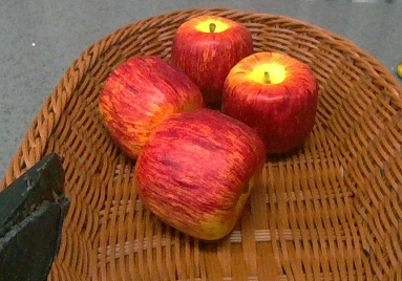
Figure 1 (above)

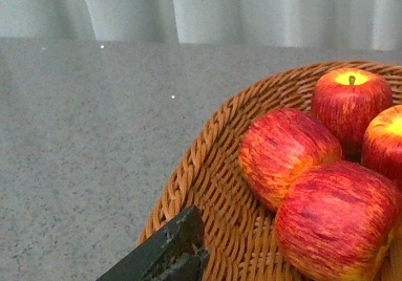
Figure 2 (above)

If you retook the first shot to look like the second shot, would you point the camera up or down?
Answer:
up
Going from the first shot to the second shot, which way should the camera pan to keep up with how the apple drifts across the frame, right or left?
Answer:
right
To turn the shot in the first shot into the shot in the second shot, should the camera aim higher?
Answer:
yes
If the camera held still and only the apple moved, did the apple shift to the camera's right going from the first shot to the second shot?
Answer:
yes
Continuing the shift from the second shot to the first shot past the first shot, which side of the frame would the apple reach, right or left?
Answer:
left
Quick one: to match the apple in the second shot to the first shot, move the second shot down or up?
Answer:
up
